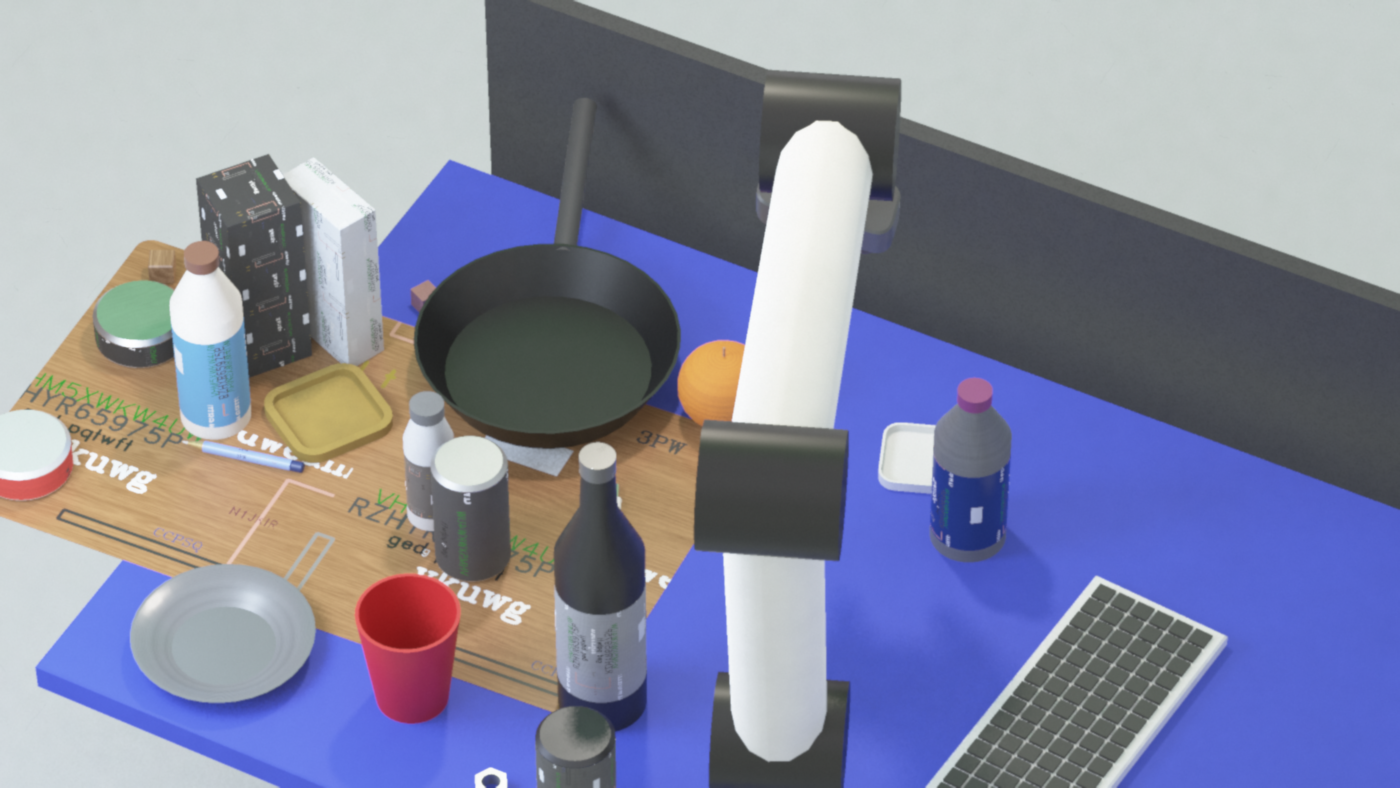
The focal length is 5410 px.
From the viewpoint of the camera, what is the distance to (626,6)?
639.8 cm

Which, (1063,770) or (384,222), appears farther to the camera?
(384,222)

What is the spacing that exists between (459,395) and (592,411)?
121 millimetres

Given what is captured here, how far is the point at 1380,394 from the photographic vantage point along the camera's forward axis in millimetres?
4814

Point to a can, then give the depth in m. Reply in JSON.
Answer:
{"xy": [135, 324], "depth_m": 4.870}

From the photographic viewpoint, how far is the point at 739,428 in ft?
13.046

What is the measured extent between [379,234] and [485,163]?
16.5 cm

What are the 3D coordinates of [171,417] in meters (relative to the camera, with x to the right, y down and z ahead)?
(-0.472, 0.021, 4.838)

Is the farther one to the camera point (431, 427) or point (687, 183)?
point (687, 183)

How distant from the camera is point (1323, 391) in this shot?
15.903 ft

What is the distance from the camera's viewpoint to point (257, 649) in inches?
182.66

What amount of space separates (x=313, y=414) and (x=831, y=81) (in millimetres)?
745

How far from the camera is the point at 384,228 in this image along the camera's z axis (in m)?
6.135

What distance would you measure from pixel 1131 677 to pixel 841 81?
24.62 inches

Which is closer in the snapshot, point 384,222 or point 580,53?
point 580,53

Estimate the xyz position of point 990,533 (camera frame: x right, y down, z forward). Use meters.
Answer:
(0.252, 0.121, 4.696)

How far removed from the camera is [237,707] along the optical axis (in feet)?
15.092

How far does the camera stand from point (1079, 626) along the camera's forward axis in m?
4.641
